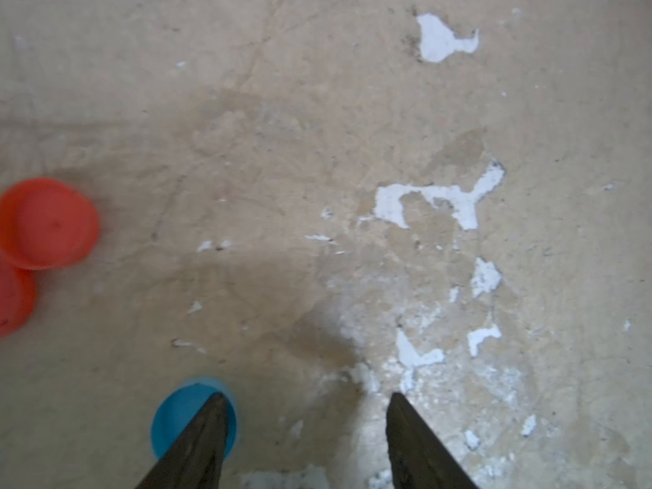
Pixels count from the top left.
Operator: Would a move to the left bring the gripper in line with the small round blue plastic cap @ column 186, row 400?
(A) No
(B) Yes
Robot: B
